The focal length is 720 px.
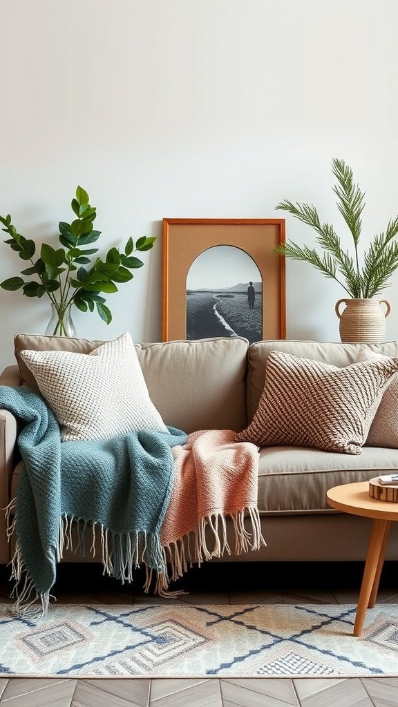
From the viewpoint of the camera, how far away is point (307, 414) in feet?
8.57

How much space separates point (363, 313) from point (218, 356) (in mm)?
941

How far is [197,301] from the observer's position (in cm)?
380

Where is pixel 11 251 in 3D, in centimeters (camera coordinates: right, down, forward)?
(-99, -54, 380)

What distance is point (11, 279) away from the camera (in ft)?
12.0

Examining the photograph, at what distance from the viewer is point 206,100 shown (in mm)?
3818

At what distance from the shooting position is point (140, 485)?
86.9 inches

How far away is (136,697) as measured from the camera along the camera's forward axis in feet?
5.49

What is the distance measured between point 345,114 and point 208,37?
0.83 meters

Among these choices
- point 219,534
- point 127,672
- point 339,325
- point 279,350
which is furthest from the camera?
point 339,325

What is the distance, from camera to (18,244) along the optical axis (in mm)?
3648

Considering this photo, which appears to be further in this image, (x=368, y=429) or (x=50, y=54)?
(x=50, y=54)

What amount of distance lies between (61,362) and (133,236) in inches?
54.1

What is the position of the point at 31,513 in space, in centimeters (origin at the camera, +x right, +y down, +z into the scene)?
(-52, 49, 223)

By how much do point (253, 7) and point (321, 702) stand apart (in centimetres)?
340

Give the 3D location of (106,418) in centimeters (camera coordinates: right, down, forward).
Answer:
(-33, 23, 256)

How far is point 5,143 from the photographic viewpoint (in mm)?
3799

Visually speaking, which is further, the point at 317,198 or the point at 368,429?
the point at 317,198

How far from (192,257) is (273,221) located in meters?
0.47

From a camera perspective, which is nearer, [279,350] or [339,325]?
[279,350]

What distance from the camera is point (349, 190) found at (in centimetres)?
357

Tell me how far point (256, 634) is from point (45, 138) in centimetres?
279

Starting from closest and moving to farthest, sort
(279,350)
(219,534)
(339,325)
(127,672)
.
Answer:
(127,672), (219,534), (279,350), (339,325)
